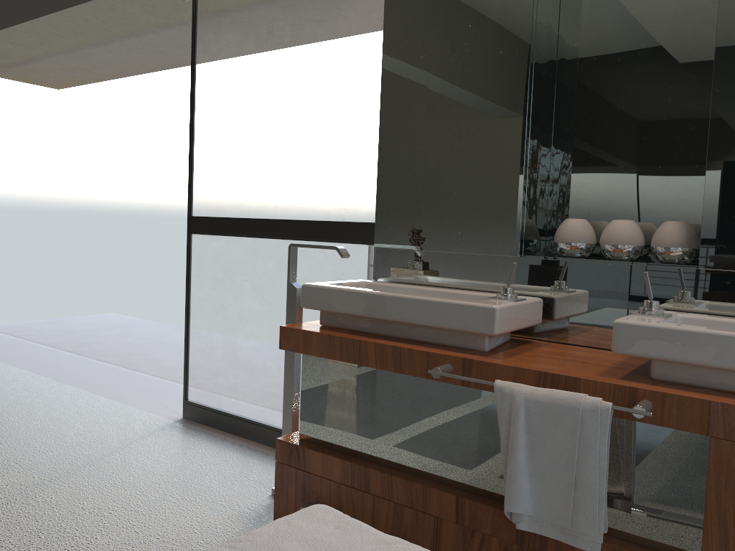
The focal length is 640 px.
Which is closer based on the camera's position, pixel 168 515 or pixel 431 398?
pixel 431 398

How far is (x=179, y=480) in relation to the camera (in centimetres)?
260

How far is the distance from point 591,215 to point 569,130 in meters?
0.32

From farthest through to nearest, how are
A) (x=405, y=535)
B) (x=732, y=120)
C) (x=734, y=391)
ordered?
(x=405, y=535) > (x=732, y=120) > (x=734, y=391)

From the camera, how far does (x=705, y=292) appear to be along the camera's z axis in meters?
1.84

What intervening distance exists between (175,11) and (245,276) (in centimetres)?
243

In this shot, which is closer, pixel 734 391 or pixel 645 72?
pixel 734 391

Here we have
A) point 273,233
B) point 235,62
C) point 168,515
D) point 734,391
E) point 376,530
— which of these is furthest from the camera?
point 235,62

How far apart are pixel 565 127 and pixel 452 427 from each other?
1158 millimetres

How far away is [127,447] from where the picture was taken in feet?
9.66

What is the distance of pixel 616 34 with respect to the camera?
218cm

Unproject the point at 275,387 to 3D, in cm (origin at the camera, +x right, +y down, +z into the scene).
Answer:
(-119, 154, 831)

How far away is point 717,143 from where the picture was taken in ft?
5.90

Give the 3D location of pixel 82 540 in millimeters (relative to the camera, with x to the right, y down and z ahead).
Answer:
(-931, 888, 2082)

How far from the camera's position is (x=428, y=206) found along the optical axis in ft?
7.75

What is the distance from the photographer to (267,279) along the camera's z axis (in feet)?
18.3

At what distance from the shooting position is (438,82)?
2326mm

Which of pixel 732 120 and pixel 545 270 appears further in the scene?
pixel 545 270

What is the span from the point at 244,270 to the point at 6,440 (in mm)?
2841

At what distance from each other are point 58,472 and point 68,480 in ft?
0.35

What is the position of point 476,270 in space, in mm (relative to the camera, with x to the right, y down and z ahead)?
(389, 4, 2274)

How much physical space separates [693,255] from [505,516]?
0.96 metres

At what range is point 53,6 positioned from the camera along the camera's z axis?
396 centimetres
